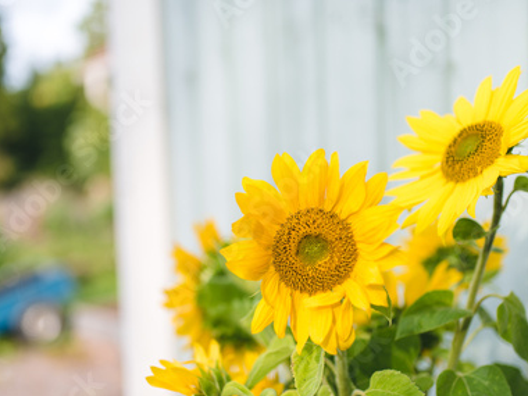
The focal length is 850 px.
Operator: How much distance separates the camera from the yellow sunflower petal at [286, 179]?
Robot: 62.1 centimeters
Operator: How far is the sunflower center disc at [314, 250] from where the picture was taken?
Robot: 63.4 centimeters
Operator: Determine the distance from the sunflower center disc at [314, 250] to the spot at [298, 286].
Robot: 3.0 centimeters
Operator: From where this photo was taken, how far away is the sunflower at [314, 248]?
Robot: 63.3 centimeters
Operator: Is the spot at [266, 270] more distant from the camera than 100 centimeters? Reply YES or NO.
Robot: NO
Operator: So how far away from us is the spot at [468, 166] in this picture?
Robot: 65.6 centimeters
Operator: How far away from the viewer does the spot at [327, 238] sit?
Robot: 63.2 centimeters
